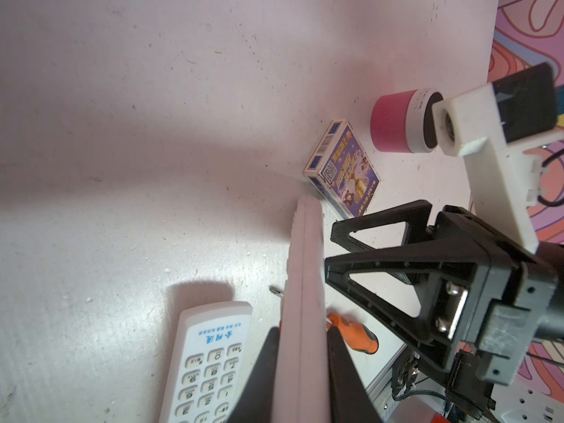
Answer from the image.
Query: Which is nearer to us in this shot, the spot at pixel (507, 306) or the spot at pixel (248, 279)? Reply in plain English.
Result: Between the spot at pixel (507, 306) and the spot at pixel (248, 279), the one more in the foreground is the spot at pixel (507, 306).
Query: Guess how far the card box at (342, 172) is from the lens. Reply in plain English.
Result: The range from the camera to the card box at (342, 172) is 21.6 cm.
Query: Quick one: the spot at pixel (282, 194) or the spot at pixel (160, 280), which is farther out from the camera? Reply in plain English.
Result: Of the spot at pixel (160, 280) and the spot at pixel (282, 194), the one with the larger depth is the spot at pixel (282, 194).
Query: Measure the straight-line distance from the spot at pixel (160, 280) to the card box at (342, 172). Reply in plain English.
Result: The direct distance between the spot at pixel (160, 280) and the card box at (342, 172) works out to 16.4 cm.
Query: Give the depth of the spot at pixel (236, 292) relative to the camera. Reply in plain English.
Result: Relative to the camera, the spot at pixel (236, 292) sits at a depth of 19.3 cm.
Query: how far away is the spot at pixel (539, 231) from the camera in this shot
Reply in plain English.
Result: Along the camera's viewing axis, the spot at pixel (539, 231) is 50.3 cm out.
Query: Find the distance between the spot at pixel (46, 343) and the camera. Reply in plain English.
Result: Measured from the camera, the spot at pixel (46, 343) is 13.1 cm away.
